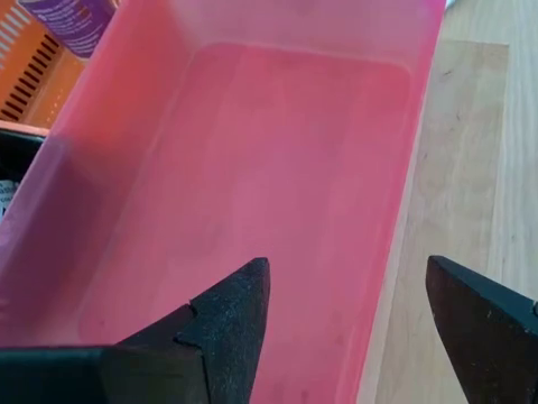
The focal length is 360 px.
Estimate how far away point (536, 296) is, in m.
0.191
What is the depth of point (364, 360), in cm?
19.3
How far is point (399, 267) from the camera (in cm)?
20.7
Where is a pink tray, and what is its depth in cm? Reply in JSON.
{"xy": [223, 158], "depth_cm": 24.6}
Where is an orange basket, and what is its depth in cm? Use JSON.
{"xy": [16, 71], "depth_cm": 26.5}
